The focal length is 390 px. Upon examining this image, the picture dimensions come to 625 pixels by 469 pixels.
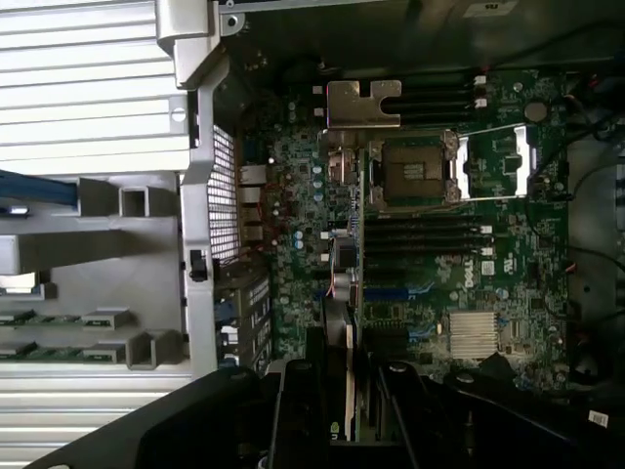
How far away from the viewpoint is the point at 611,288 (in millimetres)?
366

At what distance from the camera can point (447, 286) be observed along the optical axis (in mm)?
368

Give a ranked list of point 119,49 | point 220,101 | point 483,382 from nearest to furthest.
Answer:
1. point 483,382
2. point 220,101
3. point 119,49

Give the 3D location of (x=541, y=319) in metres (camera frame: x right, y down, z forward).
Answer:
(0.218, 0.077, 0.361)

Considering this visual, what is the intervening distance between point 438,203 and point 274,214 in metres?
0.156

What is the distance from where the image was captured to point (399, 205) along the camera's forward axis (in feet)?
1.203

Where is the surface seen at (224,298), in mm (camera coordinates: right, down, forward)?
(-62, 42, 271)

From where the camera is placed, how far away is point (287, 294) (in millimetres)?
384

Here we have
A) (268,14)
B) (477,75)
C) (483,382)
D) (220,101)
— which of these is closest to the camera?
(483,382)

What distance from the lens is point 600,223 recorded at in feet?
1.196

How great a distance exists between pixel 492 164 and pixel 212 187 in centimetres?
25.6

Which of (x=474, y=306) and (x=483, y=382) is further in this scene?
(x=474, y=306)

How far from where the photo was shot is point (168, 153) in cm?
41.0

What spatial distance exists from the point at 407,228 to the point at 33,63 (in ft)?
1.442

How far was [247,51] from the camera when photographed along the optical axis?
27.5 centimetres

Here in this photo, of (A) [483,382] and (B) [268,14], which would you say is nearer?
(A) [483,382]

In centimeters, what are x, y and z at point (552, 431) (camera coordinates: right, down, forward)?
(5.0, 4.0, 8.0)

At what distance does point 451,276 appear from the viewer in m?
0.367

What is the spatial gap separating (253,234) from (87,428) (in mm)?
299

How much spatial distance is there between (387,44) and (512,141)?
15.1cm

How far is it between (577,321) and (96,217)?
499mm

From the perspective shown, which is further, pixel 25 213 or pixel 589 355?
pixel 25 213

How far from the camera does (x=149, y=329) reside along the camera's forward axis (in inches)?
16.13
